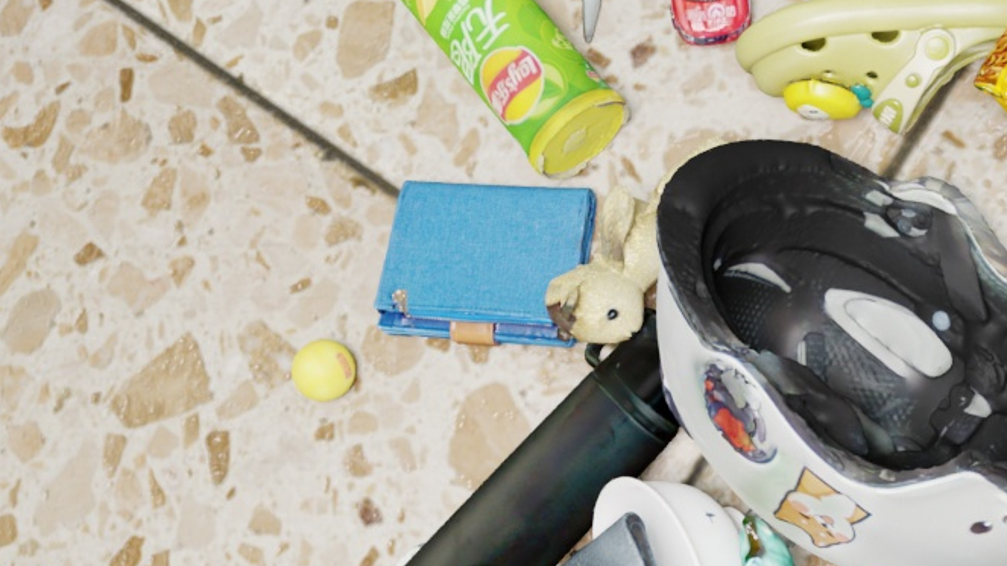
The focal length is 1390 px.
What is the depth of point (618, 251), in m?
0.801
